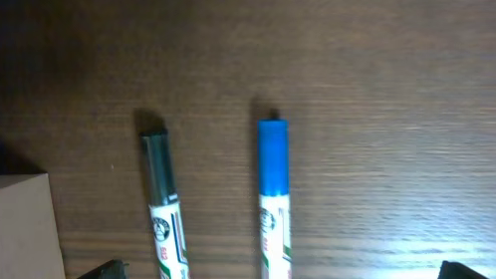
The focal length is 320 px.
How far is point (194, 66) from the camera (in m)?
0.166
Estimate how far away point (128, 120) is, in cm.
17.2
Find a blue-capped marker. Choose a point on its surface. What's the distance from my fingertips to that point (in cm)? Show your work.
Where the fingertips would meet: at (285, 276), depth ≈ 9.5 cm
Blue-capped marker: at (272, 128), depth ≈ 15.8 cm
Forward = object depth − fingertip depth = 15.8 − 9.5 = 6.3 cm
Right of the fingertips ≈ -0.6 cm
Down from the fingertips ≈ -5.0 cm
Distance = √(forward² + right² + down²) = √(6.3² + (-0.6)² + (-5.0)²) = 8.1 cm
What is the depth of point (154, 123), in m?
0.172
